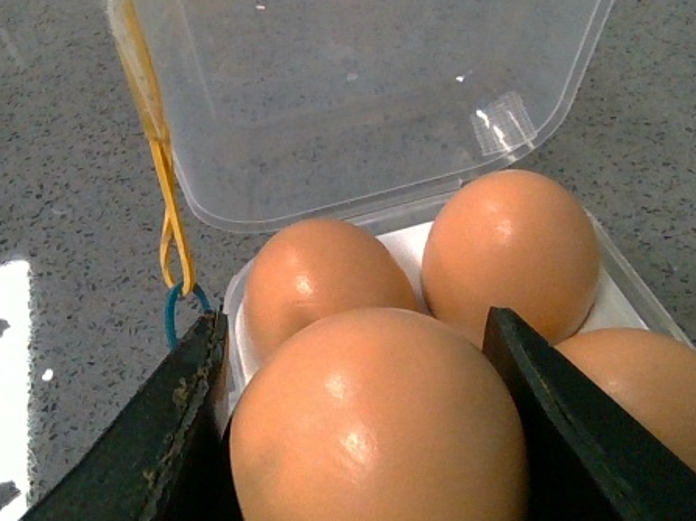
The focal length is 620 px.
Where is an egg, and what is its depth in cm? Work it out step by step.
Pixel: (511, 243)
Edges: (424, 258), (598, 258)
Apparent size = 598 - 424 = 174 px
True size: about 4.0 cm
Depth = focal length * true size / apparent size = 620 * 4.0 / 174 = 14.3 cm
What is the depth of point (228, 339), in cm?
9.4
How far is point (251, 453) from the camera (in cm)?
7.5
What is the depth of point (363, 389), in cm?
7.3
